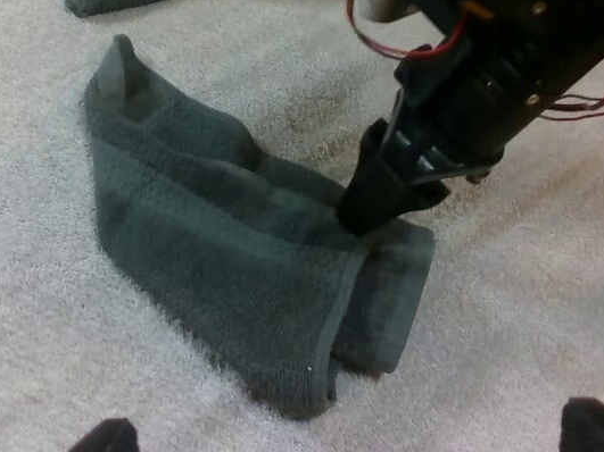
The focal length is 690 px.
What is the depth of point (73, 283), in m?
0.34
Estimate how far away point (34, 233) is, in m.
0.35
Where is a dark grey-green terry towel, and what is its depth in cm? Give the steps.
Pixel: (225, 229)
Edges: (93, 153), (402, 350)
Size in pixels = √((402 − 93)² + (350 − 153)²) = 366 px
Actual size ≈ 20.0 cm
Depth = focal length × actual size ÷ size in pixels = 690 × 20.0 ÷ 366 = 37.7 cm
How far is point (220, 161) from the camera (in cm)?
39.7
